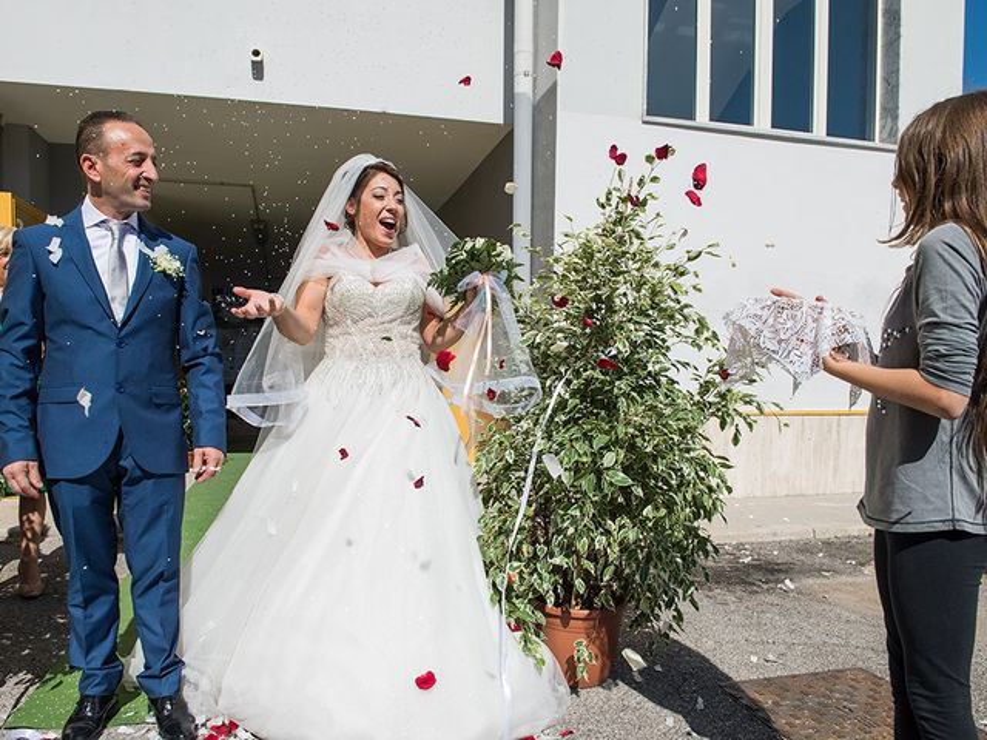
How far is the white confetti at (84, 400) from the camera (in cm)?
234.8
